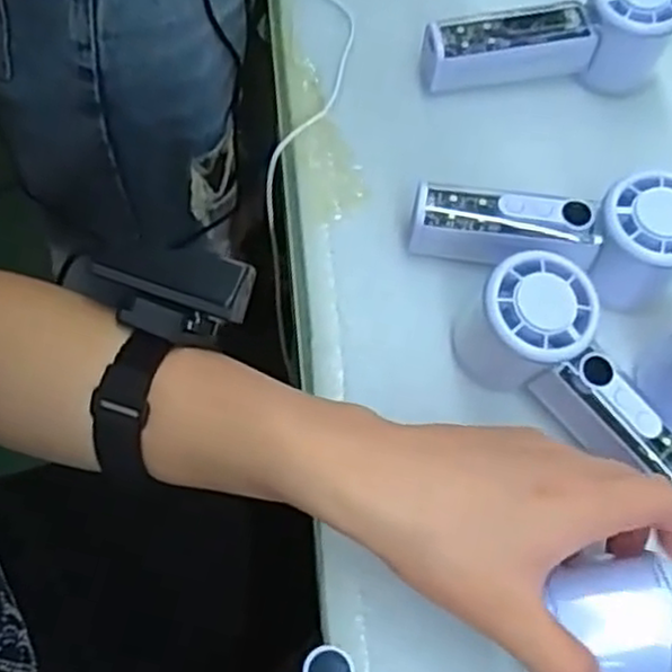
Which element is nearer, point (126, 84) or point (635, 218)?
point (635, 218)

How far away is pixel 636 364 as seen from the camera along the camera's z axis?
18.09 inches

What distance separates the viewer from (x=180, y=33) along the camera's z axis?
0.51 m

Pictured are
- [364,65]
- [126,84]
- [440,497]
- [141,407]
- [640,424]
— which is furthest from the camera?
[364,65]

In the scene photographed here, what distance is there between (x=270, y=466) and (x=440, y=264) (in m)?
0.18

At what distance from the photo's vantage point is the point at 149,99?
1.750ft

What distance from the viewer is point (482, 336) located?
444mm

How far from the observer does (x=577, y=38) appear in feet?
1.64

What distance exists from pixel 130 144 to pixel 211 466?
0.31 m

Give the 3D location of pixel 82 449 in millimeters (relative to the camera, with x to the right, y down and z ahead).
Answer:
(-124, 55, 377)

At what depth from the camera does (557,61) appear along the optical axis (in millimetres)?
515

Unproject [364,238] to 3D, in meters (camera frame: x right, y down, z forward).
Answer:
(0.016, -0.056, 0.464)

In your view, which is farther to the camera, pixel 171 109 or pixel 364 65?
pixel 364 65

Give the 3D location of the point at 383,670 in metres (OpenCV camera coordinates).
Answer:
(0.023, 0.159, 0.368)

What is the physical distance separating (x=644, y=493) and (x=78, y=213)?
476mm

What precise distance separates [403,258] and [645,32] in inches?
7.68

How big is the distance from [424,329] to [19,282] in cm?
21.6

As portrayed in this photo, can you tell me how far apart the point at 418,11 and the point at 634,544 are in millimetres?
407

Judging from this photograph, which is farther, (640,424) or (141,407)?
(640,424)

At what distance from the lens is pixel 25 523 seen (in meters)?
0.54

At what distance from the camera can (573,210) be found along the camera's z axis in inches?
17.19

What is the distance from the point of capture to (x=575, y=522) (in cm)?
31.8

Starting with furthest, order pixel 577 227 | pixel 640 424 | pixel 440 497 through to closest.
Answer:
pixel 577 227, pixel 640 424, pixel 440 497
